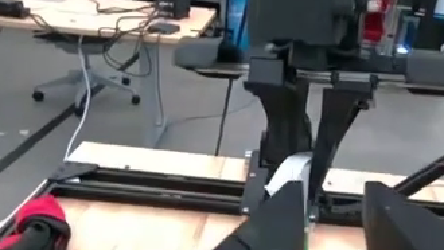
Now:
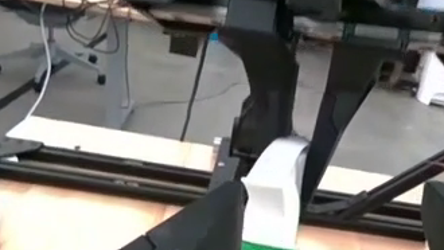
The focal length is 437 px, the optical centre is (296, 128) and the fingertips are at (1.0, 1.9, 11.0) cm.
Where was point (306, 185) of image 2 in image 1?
[311, 192]
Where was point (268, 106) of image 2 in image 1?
[280, 132]
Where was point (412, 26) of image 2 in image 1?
[380, 70]
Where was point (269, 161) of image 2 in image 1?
[283, 174]
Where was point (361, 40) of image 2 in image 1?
[343, 83]
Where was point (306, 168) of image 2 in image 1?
[310, 179]
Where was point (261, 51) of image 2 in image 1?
[274, 96]
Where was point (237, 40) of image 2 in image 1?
[257, 90]
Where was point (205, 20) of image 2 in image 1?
[233, 72]
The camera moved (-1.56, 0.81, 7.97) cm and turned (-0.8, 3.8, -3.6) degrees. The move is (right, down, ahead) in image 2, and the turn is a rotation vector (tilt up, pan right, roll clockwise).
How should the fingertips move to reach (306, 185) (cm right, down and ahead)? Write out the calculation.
In image 1: (311, 192)
Lens distortion: small
Corrected for the turn = (311, 192) rotated by (0.8, -3.8, 3.6) degrees = (278, 186)
Disparity in x = 278 − 306 = -28 px
Pixels from centre = 278 − 296 = -18 px
Depth = (focal length × move right − pixels from centre × move ahead) ÷ disparity = (437 × (-1.56) − (-18) × 7.97) ÷ (-28) = (-681.72 − (-143.46)) ÷ (-28) = -538.26 ÷ (-28) = 19.2 cm
Right of the camera = (x − centre x) × depth ÷ focal length = (306 − 296) × 19.2 ÷ 437 = 0.4 cm
Down from the camera = (y − centre y) × depth ÷ focal length = (185 − 128) × 19.2 ÷ 437 = 2.5 cm
Offset = (right, down, depth) − fingertips = (0.4, 2.5, 19.2) − (1.0, 1.9, 11.0) = (-0.6, 0.6, 8.2) cm
Between the fingers? no
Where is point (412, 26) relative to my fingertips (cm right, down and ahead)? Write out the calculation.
In image 1: (380, 70)
Lens distortion: small
Corrected for the turn = (380, 70) rotated by (0.8, -3.8, 3.6) degrees = (354, 69)
Disparity in x = 354 − 412 = -58 px
Pixels from centre = 354 − 296 = 58 px
Depth = (focal length × move right − pixels from centre × move ahead) ÷ disparity = (437 × (-1.56) − 58 × 7.97) ÷ (-58) = (-681.72 − 462.26) ÷ (-58) = -1143.98 ÷ (-58) = 19.7 cm
Right of the camera = (x − centre x) × depth ÷ focal length = (412 − 296) × 19.7 ÷ 437 = 5.2 cm
Down from the camera = (y − centre y) × depth ÷ focal length = (26 − 128) × 19.7 ÷ 437 = -4.6 cm
Offset = (right, down, depth) − fingertips = (5.2, -4.6, 19.7) − (1.0, 1.9, 11.0) = (4.2, -6.5, 8.7) cm
Between the fingers? no
